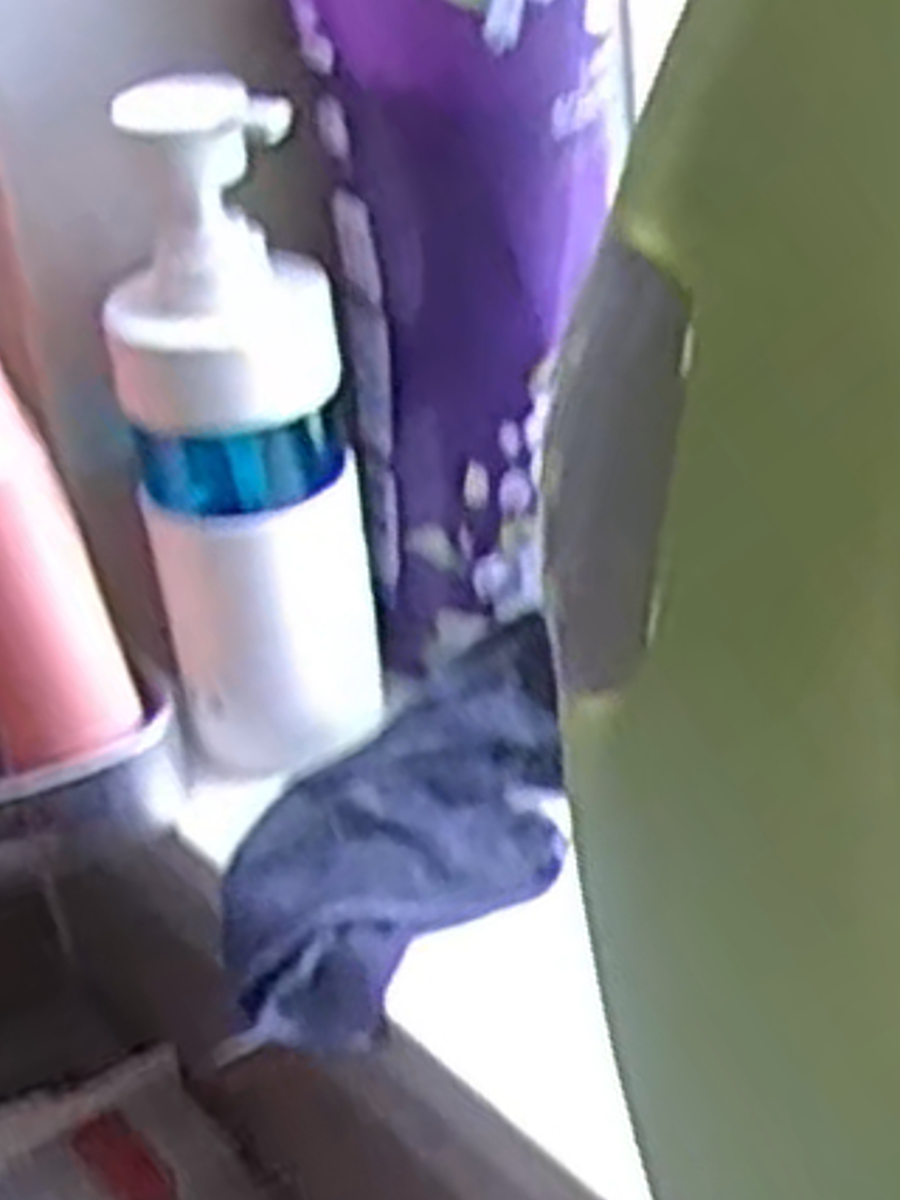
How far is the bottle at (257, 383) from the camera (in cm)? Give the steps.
Endpoints: (170, 74), (309, 769)
Physical span ≈ 24.6 cm
Span in the image = √((309 − 170)² + (769 − 74)²) = 709 px
Focal length ≈ 1930 px
Distance = focal length × physical span / span in the image = 1930 × 24.6 / 709 = 67.0 cm
